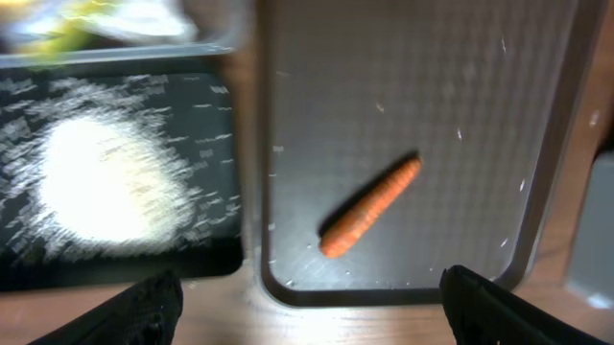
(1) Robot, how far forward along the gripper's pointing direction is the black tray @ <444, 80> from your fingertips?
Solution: ~8.9 inches.
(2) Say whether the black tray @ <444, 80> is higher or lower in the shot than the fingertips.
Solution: Higher.
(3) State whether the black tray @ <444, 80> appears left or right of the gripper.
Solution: Right.
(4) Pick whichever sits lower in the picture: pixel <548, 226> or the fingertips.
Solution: The fingertips.
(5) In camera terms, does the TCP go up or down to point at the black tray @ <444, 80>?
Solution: Up.
